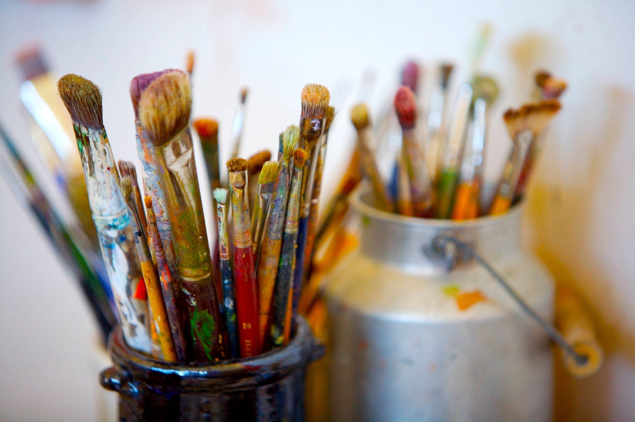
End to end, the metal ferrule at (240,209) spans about 0.038 m.
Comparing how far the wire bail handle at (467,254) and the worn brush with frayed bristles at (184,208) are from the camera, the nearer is the worn brush with frayed bristles.
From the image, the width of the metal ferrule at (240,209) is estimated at 0.008 m.
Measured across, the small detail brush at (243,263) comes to 0.010 m.
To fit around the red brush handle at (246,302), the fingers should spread 0.011 m.
